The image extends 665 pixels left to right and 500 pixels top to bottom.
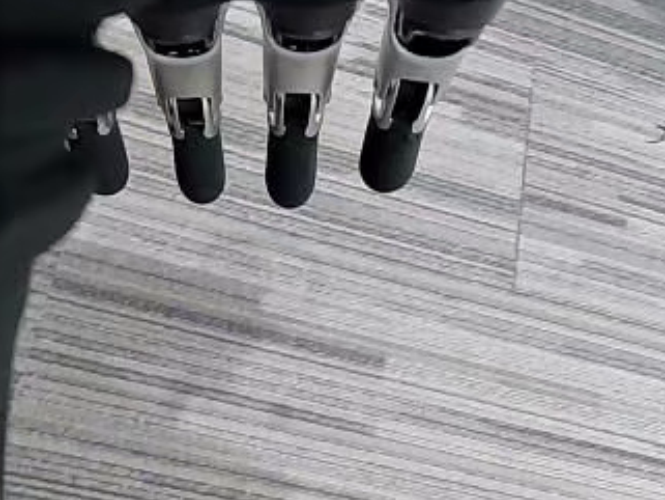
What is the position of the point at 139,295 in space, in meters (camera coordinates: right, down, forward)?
(-0.169, 0.039, 0.557)

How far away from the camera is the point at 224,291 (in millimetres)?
583

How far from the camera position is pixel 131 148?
1.999ft

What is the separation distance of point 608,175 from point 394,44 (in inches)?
26.93

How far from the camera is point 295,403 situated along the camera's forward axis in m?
0.565

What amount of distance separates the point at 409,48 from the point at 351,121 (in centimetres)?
55.6

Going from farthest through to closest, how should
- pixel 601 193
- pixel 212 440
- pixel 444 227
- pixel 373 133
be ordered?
pixel 601 193 > pixel 444 227 > pixel 212 440 > pixel 373 133

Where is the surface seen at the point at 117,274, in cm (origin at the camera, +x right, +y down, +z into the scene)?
(-19.0, 2.1, 55.8)

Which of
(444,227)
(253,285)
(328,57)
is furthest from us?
(444,227)

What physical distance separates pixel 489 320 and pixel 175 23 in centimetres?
57.4

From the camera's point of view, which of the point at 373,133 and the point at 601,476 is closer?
the point at 373,133

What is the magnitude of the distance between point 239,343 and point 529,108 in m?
0.423

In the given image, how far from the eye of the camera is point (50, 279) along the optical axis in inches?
21.18

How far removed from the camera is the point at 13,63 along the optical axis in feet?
0.174

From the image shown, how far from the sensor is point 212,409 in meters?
0.538

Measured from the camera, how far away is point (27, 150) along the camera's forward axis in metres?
0.057

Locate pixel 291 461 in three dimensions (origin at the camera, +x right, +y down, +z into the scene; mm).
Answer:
(-35, 182, 544)

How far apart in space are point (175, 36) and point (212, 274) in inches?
18.16

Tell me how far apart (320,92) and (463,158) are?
56.3 cm

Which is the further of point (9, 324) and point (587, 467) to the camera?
point (587, 467)

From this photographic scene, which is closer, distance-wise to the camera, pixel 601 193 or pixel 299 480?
pixel 299 480

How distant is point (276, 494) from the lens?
0.529 m

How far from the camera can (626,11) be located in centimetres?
87.1
